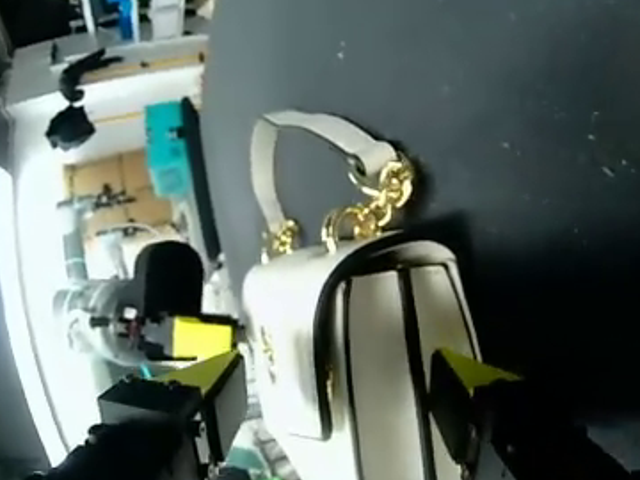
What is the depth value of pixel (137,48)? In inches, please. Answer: 116.3 inches.
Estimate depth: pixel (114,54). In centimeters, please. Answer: 285.9 centimeters.
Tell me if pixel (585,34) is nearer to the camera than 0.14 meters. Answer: Yes.
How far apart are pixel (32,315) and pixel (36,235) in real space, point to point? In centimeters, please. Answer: 72.2 centimeters.
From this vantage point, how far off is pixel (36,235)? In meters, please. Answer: 2.731 meters.
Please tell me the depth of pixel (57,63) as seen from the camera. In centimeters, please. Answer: 275.9 centimeters.
